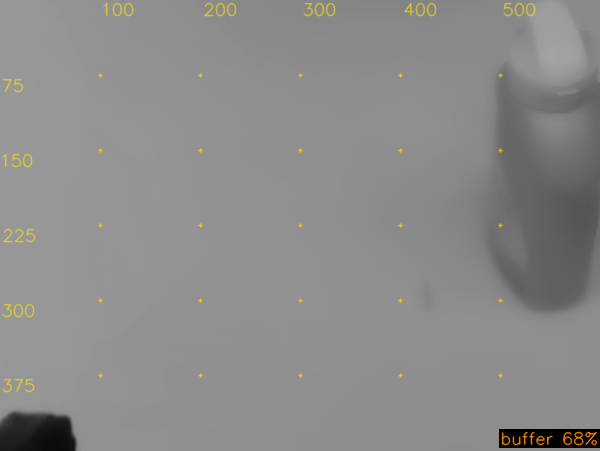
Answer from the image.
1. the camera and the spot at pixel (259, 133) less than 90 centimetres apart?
yes
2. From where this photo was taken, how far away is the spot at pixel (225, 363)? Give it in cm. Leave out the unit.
41.9
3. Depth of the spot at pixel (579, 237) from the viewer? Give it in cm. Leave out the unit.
37.6
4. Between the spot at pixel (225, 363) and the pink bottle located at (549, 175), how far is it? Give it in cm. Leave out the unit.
13.9
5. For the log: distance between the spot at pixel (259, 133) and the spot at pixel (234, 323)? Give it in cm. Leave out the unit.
8.7
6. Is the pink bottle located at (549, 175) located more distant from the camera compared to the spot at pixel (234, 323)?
no
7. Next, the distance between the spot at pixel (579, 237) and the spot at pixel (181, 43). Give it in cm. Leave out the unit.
21.0
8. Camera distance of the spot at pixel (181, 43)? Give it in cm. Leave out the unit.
50.7
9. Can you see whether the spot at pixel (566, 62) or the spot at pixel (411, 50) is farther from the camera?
spot at pixel (411, 50)
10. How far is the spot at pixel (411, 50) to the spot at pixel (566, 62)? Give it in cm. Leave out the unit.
16.5
